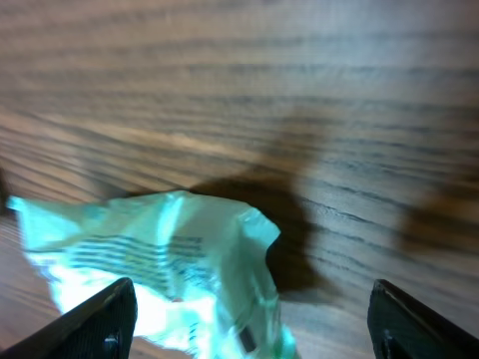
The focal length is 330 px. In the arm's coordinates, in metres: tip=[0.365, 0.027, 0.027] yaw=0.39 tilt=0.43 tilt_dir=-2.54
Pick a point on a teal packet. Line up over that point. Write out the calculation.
Teal packet: pixel (184, 240)
Spot straight below the gripper: (287, 232)
Error right in the picture ≈ -0.028 m
Error up in the picture ≈ 0.005 m, ignoring height (the point only appears below the landing spot because of the viewpoint)
Picture right, in the arm's axes = (cos(yaw), sin(yaw)) = (cos(0.39), sin(0.39)) = (0.925, 0.380)
Picture up, in the arm's axes = (-sin(yaw), cos(yaw)) = (-0.380, 0.925)
Move = error right × picture right + error up × picture up = -0.028 × (0.925, 0.380) + 0.005 × (-0.380, 0.925) = (-0.028, -0.006) m
Goal = tip + move = (0.365, 0.027) + (-0.028, -0.006) = (0.337, 0.021) m
Length of the move = √((-0.028)² + (-0.006)²) = 0.029 m
Lined up before moving (within 0.02 m)? 0.029 ≥ 0.02, so no
